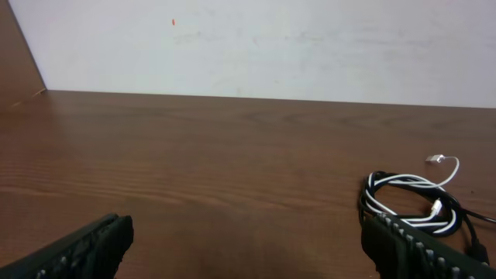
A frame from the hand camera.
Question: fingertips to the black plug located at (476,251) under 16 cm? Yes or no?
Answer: No

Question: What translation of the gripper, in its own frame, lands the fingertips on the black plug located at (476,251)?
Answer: 23.7 cm right, 14.8 cm down and 11.3 cm forward

